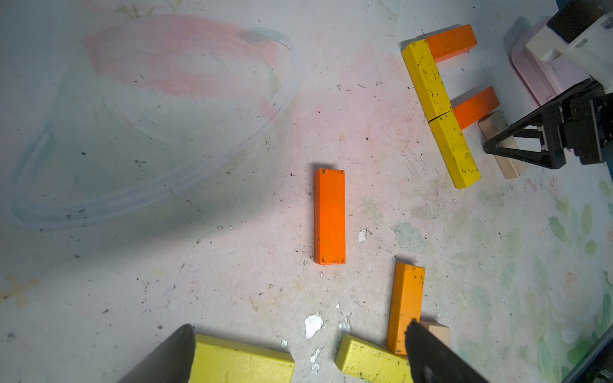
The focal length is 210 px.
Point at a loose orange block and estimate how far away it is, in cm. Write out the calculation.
Location: (330, 215)
Edge pixels: (314, 216), (345, 216)
Size in the image = 345 - 314 = 31 px
Physical size ≈ 3.1 cm
Depth = focal length · physical size / size in the image = 210 · 3.1 / 31 = 21.0 cm
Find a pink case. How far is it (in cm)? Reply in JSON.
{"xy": [538, 66], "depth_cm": 31.0}
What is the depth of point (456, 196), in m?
0.28
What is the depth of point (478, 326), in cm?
27.1
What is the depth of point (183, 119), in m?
0.19
